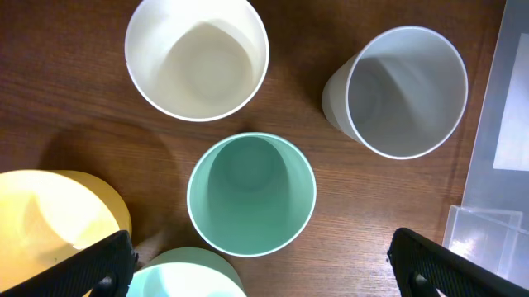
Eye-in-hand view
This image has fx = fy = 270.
Query: Scanning the photo from top to bottom, which of the white cup at (395, 91) or the green cup at (252, 186) would you reach first?
[A] the white cup [B] the green cup
Result: A
Query: To make space for a caption beside the green cup at (252, 186), away from the white cup at (395, 91), should the image be padded on the left or right edge?
[A] right [B] left
Result: B
Query: If the camera were centred on the white cup at (395, 91) and should pan to centre the green cup at (252, 186), which pan direction would be an error, right or left?
[A] right [B] left
Result: A
